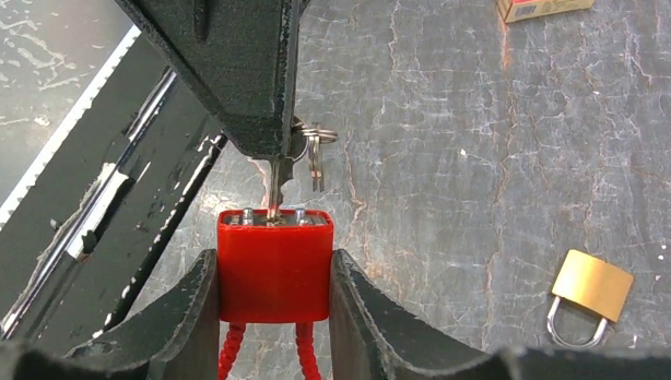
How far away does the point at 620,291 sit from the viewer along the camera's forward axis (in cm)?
28.9

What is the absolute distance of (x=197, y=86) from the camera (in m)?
0.118

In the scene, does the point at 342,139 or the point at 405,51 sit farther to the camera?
the point at 405,51

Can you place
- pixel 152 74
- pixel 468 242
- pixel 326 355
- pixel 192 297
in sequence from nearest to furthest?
pixel 192 297 → pixel 326 355 → pixel 468 242 → pixel 152 74

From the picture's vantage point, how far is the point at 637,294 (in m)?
0.299

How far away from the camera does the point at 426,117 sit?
1.157 feet

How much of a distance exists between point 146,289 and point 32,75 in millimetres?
222

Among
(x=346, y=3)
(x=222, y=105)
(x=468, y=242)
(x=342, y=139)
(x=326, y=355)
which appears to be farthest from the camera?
(x=346, y=3)

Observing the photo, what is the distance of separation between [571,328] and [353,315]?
24.3cm

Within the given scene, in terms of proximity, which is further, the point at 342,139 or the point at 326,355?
the point at 342,139

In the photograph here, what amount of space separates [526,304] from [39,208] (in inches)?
13.31

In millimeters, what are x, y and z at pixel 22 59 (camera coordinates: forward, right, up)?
(383, -271, 114)

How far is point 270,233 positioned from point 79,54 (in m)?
0.348

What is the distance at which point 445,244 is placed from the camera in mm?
314

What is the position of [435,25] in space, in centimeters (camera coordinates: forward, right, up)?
(38.8, 7.7, 13.0)

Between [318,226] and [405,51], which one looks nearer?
[318,226]

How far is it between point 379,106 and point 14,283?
0.951ft

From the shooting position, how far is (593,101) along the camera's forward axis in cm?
35.5

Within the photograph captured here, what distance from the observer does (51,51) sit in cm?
38.6

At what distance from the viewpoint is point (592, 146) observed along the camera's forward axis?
13.40 inches

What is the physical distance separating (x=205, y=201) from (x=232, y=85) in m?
0.223

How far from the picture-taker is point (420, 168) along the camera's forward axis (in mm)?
336

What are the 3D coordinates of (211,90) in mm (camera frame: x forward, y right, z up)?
(118, -32, 25)
